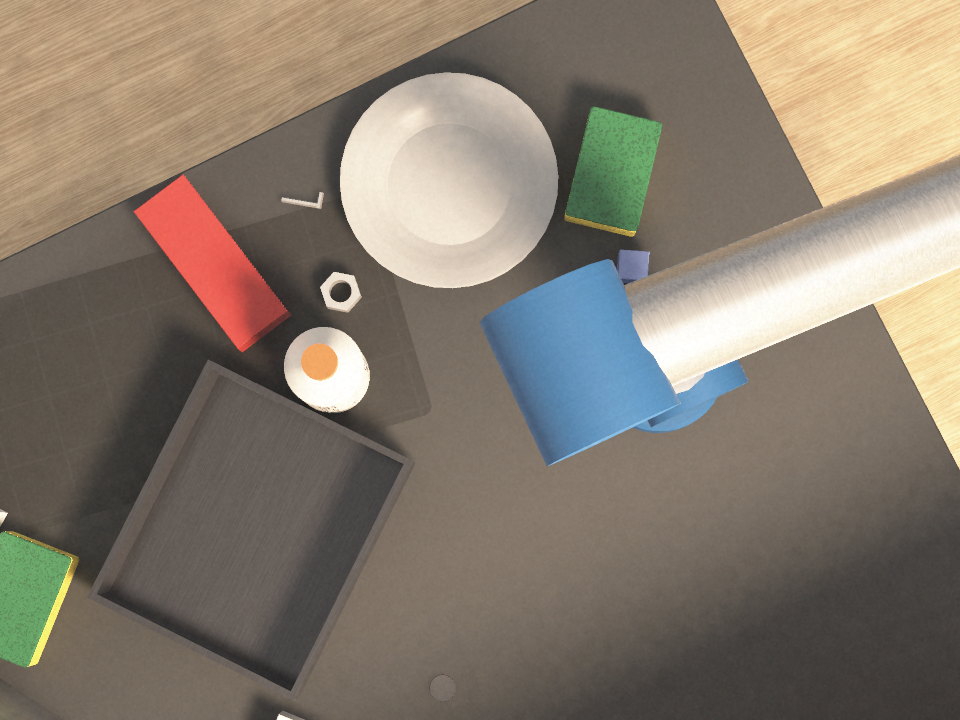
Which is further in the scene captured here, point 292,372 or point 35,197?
point 35,197

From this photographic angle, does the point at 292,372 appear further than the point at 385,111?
No

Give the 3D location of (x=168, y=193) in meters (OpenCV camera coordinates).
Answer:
(-0.278, -0.148, 1.697)

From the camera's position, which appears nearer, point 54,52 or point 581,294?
point 581,294

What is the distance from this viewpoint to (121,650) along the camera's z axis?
169.5 centimetres

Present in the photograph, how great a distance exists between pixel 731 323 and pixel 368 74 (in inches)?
59.73

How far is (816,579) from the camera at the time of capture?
170.1 cm

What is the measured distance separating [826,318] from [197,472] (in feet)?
2.34

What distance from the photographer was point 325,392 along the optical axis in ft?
5.25

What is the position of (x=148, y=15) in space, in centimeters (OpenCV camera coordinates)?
(-45.1, -46.9, 258.9)

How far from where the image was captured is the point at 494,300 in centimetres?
172.4

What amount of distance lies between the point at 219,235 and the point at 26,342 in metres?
0.20

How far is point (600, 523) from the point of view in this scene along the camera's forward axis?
1.71m

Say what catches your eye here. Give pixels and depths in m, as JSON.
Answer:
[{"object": "sponge", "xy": [613, 171], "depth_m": 1.699}, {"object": "nut", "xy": [339, 279], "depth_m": 1.708}]

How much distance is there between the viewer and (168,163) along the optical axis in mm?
2570

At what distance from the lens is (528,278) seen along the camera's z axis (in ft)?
5.66

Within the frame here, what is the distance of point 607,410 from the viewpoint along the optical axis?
1096 mm

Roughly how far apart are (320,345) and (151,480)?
0.21 metres
